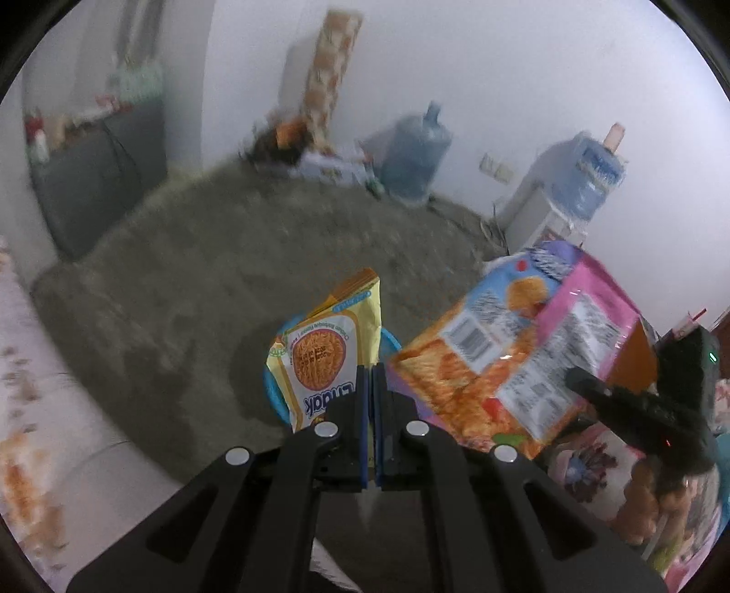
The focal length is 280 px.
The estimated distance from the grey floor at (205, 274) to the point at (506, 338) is 81 centimeters.
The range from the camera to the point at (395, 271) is 95 centimeters.
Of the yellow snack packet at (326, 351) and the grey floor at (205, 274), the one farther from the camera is the grey floor.
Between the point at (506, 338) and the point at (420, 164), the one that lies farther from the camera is the point at (420, 164).
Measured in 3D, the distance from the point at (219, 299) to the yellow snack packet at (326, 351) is 69 centimeters.
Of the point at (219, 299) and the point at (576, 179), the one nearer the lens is the point at (219, 299).
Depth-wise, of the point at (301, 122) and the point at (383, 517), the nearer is the point at (383, 517).
